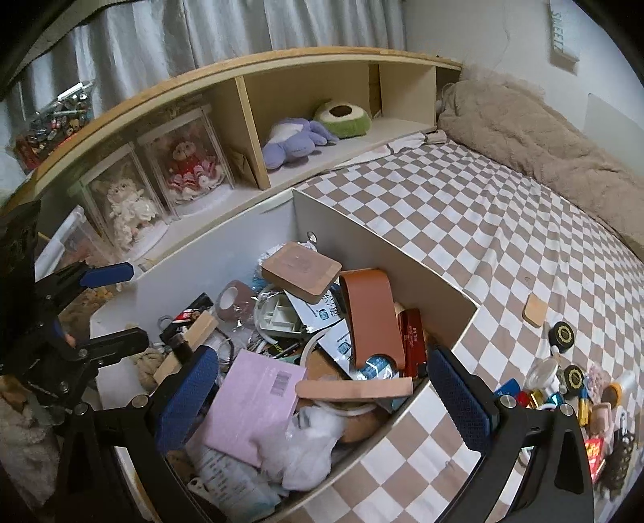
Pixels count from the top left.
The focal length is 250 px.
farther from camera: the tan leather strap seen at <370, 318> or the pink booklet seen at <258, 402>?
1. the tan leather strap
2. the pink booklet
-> 1
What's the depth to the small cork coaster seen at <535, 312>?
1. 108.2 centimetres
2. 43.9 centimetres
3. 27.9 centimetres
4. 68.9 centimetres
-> 3
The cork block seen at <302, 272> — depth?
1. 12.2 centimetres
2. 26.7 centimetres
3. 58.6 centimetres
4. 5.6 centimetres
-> 2
